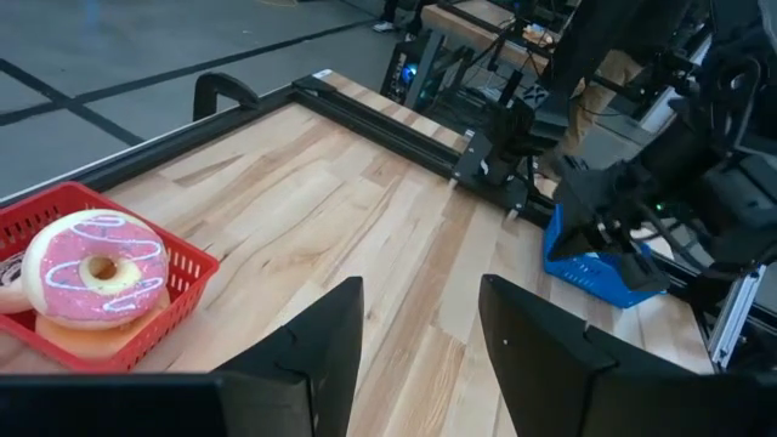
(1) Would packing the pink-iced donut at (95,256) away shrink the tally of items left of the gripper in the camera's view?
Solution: Yes.
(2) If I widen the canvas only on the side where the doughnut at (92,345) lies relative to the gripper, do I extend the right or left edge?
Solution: Left.
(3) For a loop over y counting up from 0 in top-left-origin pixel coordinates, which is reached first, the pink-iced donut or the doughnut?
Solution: The pink-iced donut.
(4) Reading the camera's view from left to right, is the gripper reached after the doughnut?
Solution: Yes.
